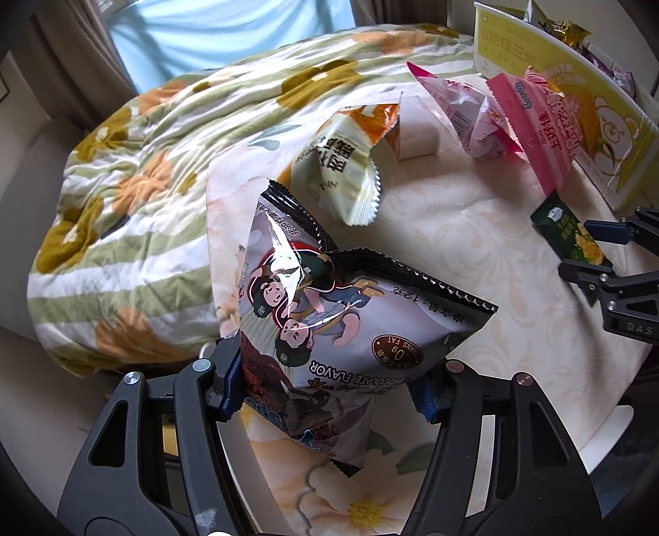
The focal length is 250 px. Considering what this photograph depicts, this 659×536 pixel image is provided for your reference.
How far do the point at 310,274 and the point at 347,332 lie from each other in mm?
24

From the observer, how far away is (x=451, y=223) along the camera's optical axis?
171 mm

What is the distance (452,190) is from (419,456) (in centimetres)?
19.4

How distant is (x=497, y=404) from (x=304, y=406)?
67mm

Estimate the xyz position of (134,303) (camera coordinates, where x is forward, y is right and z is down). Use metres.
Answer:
(0.423, -0.424, 0.109)

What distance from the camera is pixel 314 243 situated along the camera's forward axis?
3.58 inches

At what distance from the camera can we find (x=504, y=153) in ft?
0.610

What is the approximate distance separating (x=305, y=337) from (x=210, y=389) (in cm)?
3.9

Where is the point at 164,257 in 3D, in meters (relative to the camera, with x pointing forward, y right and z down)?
(0.459, -0.353, 0.009)

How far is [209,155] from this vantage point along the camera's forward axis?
21.56 inches

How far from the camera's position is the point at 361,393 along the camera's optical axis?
7.2 centimetres

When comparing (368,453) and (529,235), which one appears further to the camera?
(529,235)

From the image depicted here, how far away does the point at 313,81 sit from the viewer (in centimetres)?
59.5

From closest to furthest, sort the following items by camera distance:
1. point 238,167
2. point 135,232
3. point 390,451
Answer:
point 390,451, point 238,167, point 135,232

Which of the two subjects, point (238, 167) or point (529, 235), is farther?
point (238, 167)

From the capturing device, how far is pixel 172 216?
50.0 centimetres

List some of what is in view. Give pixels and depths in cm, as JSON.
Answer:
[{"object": "tabletop", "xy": [474, 231], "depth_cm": 16.5}, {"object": "chocolate-flavour snack bag", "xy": [330, 322], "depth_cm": 7.4}]

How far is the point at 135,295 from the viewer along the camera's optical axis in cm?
42.8
